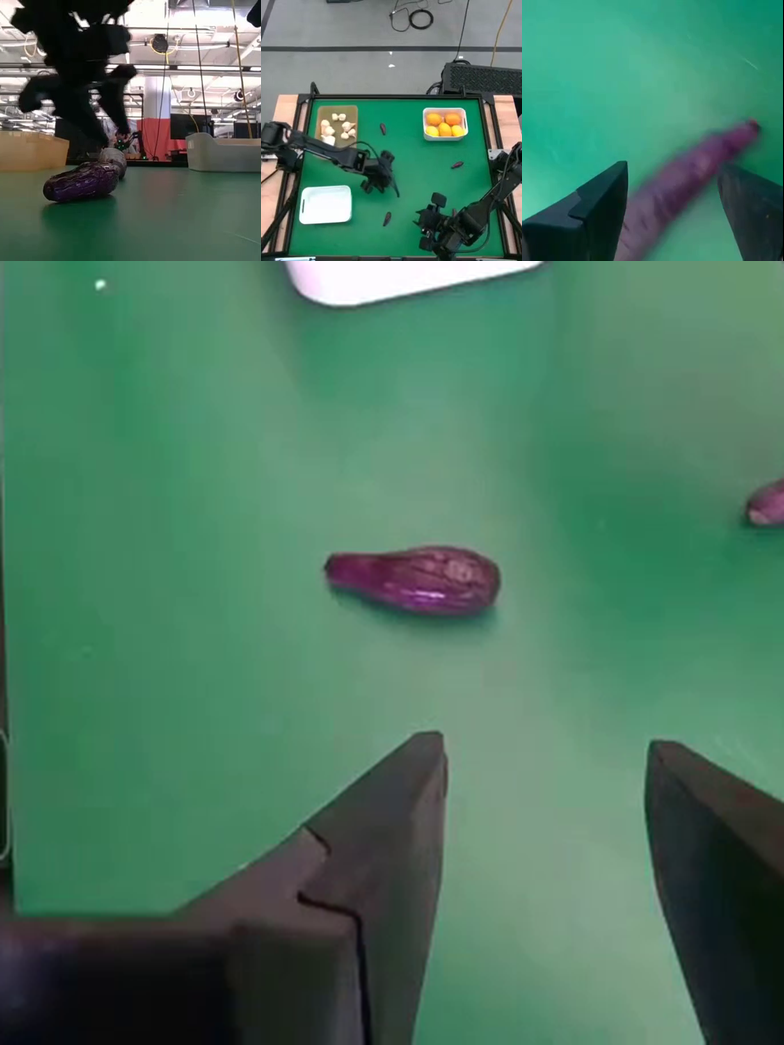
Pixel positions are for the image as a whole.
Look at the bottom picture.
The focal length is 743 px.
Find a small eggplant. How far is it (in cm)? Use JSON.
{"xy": [415, 577], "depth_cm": 24.9}
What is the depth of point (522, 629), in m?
0.258
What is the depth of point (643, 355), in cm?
32.1
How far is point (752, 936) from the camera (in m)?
0.072
